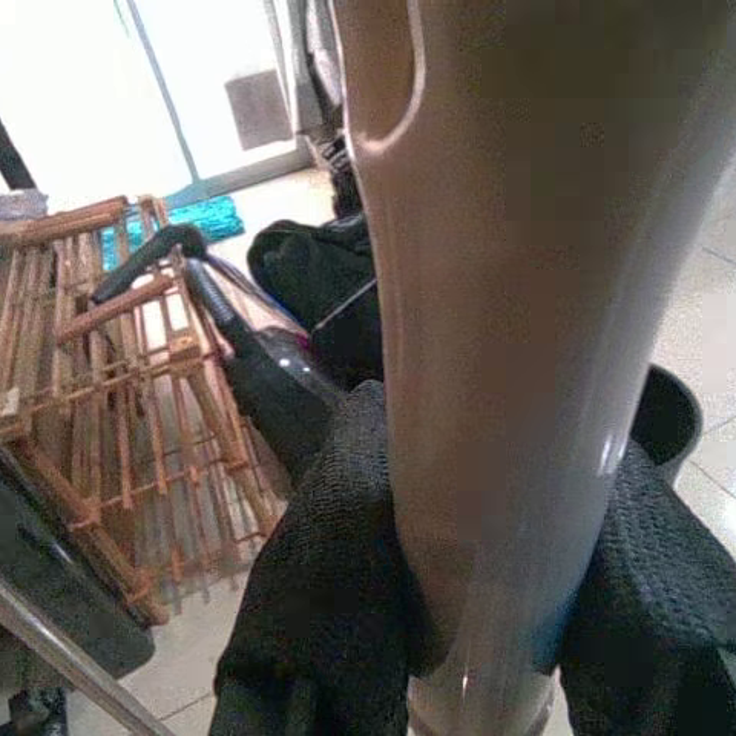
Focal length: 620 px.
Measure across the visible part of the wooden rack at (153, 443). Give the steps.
Physical size ≈ 62.7 cm
Edge pixels: (15, 246), (240, 566)
Size in the image = √((240 − 15)² + (566 − 246)²) = 391 px
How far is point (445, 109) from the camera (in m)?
0.049
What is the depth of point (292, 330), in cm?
103.0
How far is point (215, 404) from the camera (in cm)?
77.3
